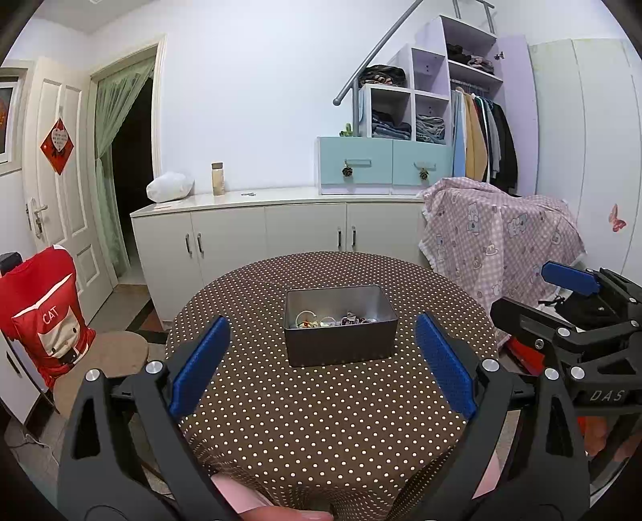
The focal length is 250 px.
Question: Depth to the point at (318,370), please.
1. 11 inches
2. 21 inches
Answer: 1

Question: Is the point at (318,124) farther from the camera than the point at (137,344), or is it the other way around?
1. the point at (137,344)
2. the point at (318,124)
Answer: 2

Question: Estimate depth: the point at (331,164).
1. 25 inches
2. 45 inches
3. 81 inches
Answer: 2

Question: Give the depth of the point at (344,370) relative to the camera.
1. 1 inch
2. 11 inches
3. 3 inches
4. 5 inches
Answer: 2

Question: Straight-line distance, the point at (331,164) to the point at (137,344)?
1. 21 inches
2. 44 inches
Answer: 2

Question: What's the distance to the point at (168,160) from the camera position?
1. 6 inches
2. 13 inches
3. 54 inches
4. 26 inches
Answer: 3

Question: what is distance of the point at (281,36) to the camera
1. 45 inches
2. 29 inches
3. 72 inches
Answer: 1

